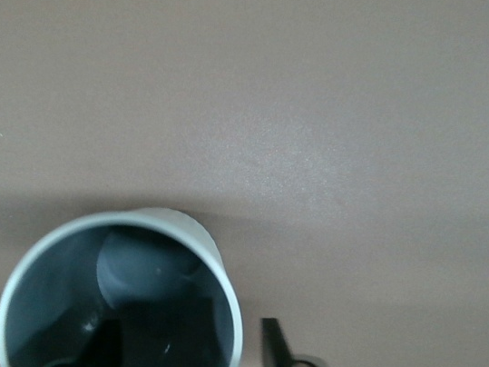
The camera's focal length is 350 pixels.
What's the forward offset of the cup near (148, 260) from the fingertips along the tool axis in cm? Number only. Answer: 3.7
Robot, how far up or down in your own frame do you need to shift to line up with the cup near (148, 260) in cm? Number only. Count down as positive. Answer: -2.5
left/right distance from the fingertips to the cup near (148, 260)
Use cm. Number only. Use signs: + is right. Answer: -2.6
